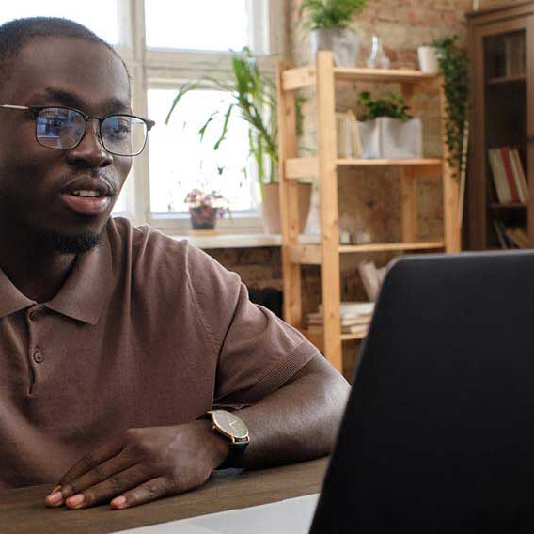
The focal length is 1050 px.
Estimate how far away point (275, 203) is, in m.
4.75
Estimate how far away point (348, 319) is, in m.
4.61
